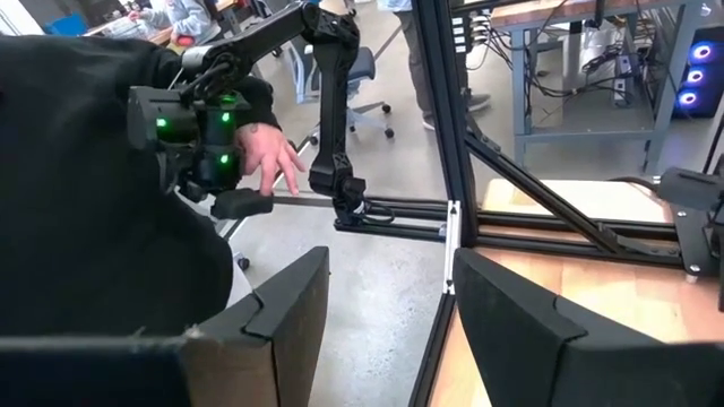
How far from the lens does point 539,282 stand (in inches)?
22.48

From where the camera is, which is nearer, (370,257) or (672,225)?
(672,225)

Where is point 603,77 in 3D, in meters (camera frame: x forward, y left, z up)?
(2.006, -1.338, 0.679)

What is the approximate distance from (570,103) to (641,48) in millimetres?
566

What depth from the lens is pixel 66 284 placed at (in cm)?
41.7

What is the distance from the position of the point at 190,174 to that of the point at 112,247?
144mm

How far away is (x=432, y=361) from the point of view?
0.52 meters

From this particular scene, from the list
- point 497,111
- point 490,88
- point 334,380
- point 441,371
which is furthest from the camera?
point 490,88

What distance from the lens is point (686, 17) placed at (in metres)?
1.30

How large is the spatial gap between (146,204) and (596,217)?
0.71 m

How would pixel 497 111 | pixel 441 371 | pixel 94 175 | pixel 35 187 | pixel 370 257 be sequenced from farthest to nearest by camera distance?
pixel 497 111 > pixel 370 257 > pixel 441 371 > pixel 94 175 > pixel 35 187

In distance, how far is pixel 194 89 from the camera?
0.42 m

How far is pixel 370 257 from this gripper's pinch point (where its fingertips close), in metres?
1.76

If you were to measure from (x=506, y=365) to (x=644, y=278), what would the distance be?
59.3 cm

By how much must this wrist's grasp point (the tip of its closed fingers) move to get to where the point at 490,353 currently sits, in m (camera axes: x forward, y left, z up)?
(-0.027, -0.019, -0.016)

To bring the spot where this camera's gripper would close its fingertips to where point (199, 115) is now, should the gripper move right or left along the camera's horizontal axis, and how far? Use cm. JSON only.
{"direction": "left", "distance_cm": 19.6}

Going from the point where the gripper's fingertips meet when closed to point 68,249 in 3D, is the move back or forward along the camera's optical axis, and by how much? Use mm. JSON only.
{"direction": "forward", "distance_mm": 309}

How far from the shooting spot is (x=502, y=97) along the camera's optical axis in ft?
8.21

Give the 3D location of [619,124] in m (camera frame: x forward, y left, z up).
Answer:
(1.677, -1.192, 0.349)

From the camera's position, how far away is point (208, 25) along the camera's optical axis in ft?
10.51

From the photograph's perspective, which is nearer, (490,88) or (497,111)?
(497,111)

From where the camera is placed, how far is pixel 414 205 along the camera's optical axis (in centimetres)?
77.4

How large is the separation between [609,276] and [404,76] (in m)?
3.13

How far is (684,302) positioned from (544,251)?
0.596ft

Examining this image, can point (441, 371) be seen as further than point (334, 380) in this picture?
No

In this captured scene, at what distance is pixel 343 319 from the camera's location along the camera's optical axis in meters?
1.62

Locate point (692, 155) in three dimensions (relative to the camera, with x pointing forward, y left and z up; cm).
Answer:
(170.6, -155.7, 21.2)
